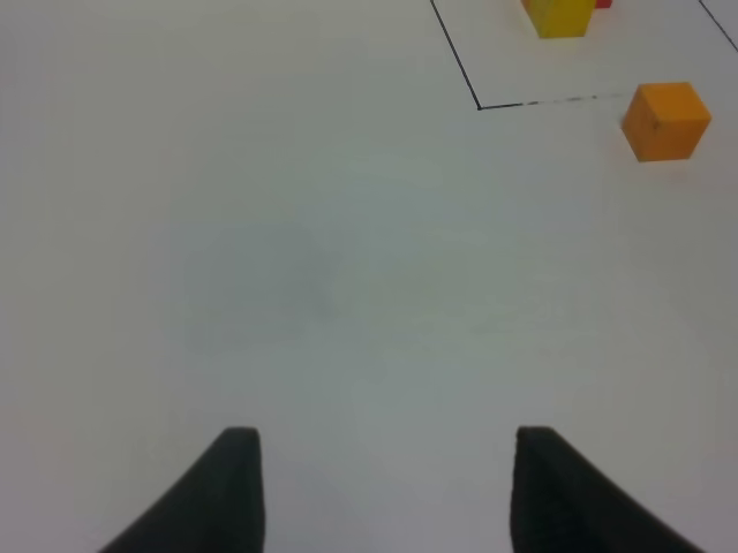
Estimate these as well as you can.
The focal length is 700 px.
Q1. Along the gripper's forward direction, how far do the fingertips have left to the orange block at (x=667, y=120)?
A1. 0.395 metres

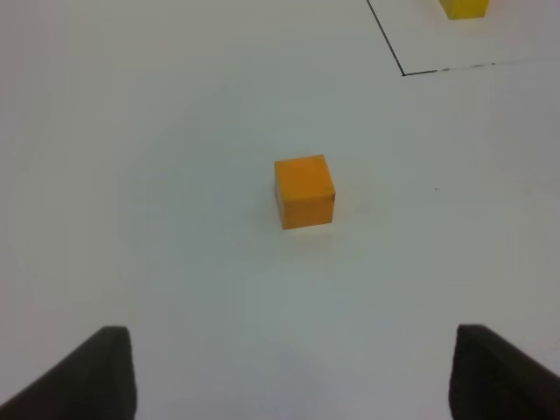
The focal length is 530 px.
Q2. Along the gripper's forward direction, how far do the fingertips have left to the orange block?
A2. 0.273 metres

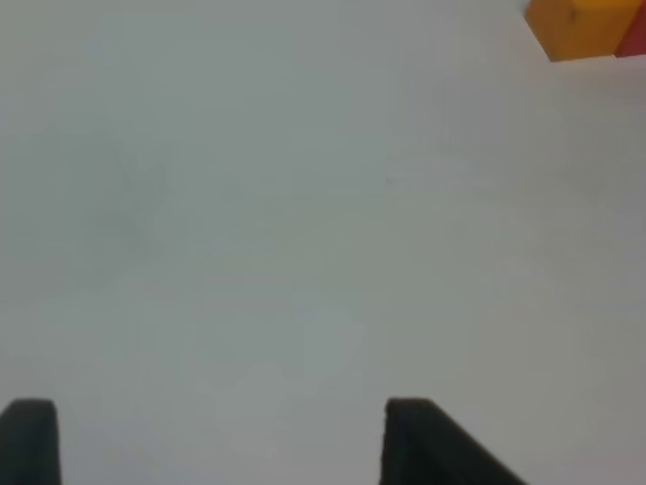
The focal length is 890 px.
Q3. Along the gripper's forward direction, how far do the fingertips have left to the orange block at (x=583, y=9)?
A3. 0.393 metres

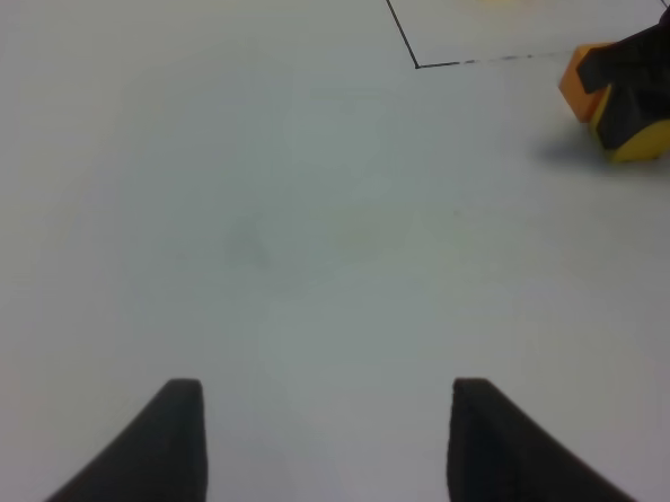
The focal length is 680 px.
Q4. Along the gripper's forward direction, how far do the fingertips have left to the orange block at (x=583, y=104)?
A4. 0.391 metres

